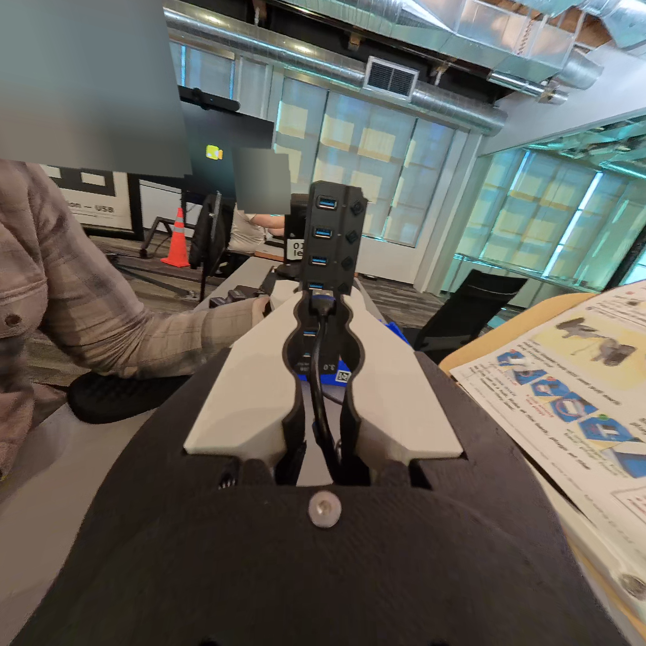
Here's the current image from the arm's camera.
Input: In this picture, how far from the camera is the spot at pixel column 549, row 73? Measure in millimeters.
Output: About 2703mm.
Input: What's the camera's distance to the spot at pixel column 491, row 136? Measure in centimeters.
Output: About 418.9cm.
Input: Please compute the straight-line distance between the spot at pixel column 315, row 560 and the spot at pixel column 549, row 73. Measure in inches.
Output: About 169.6in.
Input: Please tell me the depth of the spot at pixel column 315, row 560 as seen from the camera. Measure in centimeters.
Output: About 4.3cm.
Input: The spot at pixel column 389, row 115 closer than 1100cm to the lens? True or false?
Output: True.
